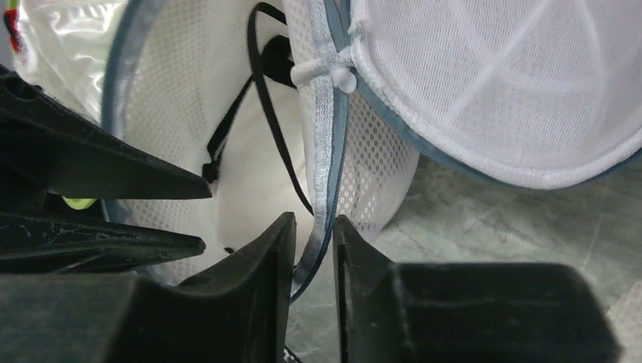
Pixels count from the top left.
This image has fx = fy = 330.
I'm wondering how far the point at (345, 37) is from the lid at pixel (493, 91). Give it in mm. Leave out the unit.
64
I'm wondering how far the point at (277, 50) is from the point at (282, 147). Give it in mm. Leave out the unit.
71
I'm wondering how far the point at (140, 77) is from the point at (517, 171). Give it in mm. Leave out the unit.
191
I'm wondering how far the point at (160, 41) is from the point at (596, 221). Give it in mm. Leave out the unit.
255
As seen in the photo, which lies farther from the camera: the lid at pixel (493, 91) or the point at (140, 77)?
point at (140, 77)
